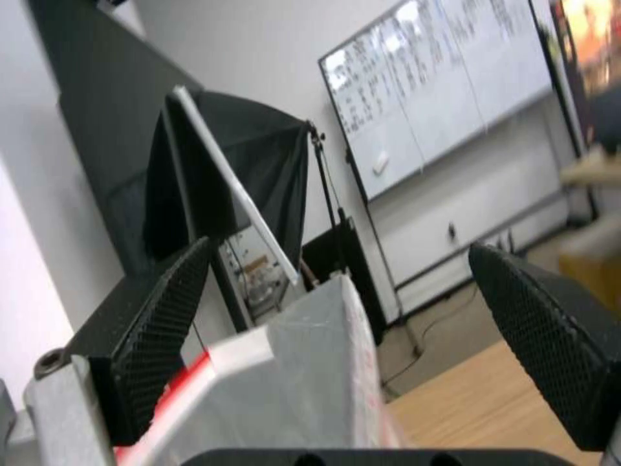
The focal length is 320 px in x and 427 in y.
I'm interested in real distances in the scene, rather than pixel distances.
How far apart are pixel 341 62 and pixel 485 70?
105.1cm

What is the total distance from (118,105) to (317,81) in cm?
198.6

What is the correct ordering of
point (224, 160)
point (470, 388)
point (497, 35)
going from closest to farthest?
point (470, 388), point (224, 160), point (497, 35)

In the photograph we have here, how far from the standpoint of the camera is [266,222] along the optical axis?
1.173 metres

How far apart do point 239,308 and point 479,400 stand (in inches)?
39.83

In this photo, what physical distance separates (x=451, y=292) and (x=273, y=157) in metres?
2.198

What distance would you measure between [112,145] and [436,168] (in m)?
2.501

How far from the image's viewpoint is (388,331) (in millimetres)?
2827

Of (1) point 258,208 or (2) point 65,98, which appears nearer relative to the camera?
(2) point 65,98

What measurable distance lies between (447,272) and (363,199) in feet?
3.281

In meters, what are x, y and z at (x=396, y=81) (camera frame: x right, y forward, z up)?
(0.637, 2.317, 0.863)

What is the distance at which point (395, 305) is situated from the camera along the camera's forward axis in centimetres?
280.8

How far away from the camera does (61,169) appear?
32.24 inches

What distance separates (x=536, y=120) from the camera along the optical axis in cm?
258.6

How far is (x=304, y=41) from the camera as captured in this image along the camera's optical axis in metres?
2.542

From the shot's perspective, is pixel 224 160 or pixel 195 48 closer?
pixel 224 160

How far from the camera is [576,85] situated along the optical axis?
0.926 meters

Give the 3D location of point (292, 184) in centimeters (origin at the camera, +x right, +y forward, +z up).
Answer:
(-7.0, 124.5, 15.6)

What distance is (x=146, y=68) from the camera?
101.2cm

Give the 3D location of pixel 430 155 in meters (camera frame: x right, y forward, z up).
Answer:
(0.908, 2.363, 0.461)

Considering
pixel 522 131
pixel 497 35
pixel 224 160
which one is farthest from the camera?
pixel 522 131

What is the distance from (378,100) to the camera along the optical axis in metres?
2.341

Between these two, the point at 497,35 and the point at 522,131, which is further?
the point at 522,131
